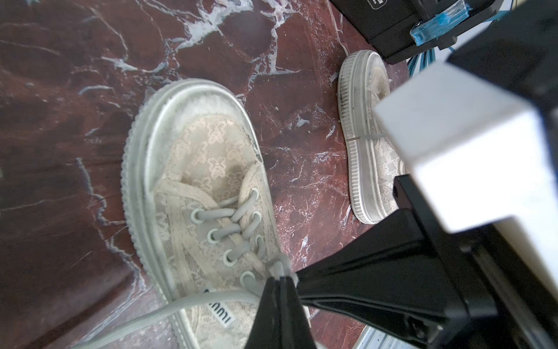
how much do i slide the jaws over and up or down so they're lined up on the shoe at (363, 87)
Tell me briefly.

Adjust 12.1cm right and 6.5cm up.

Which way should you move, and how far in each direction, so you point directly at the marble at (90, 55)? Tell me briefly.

12.8cm left and 9.6cm up should do it.

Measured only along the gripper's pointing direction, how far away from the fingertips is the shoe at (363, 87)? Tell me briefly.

23.7cm along the approach axis.

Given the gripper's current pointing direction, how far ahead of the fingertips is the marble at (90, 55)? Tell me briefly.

Approx. 9.0cm.

